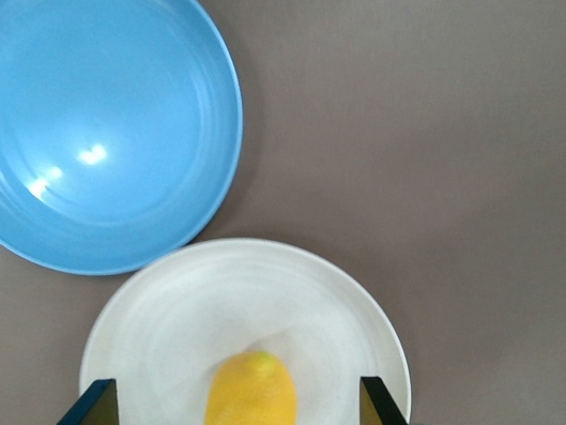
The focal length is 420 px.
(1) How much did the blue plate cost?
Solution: Can't tell from the photo.
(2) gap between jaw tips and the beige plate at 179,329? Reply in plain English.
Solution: Distance from the fingertips to the beige plate at 179,329: 13.6 centimetres.
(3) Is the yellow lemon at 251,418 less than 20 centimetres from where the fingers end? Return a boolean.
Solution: true
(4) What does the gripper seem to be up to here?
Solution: It seems to be picking up or setting down a yellow object on a plate.
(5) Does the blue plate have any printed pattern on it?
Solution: No, it looks plain blue, with only some bright light reflections on its shiny surface.
